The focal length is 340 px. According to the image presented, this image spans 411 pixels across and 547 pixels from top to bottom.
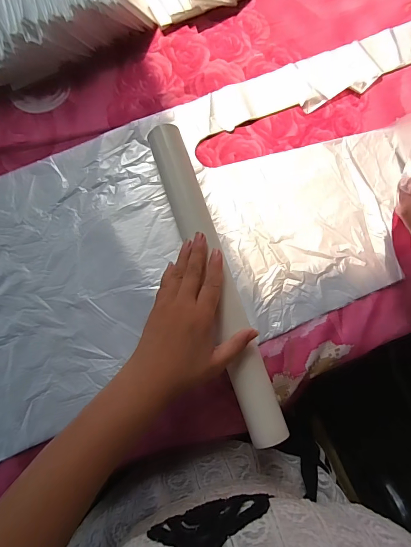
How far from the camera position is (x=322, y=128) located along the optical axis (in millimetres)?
425

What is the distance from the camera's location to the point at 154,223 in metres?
0.411

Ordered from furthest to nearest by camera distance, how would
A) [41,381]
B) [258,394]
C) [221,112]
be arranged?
[221,112], [41,381], [258,394]

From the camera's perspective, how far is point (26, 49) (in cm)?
41.6

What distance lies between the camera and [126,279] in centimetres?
39.9

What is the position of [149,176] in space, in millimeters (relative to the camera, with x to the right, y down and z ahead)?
(-67, -116, 420)

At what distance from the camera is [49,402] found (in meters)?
0.371

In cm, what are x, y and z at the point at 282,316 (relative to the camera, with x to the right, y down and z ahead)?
(8.9, 5.0, 38.1)

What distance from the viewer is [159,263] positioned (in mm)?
401

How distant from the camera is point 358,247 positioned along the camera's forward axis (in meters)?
0.392

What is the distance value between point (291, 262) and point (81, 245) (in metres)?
0.246

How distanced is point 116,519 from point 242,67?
0.555 metres

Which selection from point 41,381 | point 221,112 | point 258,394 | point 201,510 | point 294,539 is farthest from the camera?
point 221,112

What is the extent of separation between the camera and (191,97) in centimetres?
43.9

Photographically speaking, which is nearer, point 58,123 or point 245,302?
point 245,302

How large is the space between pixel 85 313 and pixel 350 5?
0.520m

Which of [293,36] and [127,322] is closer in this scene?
[127,322]

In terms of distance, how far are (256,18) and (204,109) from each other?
149 mm

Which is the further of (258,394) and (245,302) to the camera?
(245,302)

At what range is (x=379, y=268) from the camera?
0.384 m

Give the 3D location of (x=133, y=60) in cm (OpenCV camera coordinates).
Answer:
(-9.0, -26.9, 45.1)

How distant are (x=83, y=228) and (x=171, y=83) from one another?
0.698 feet

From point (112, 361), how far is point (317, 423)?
34.9 centimetres
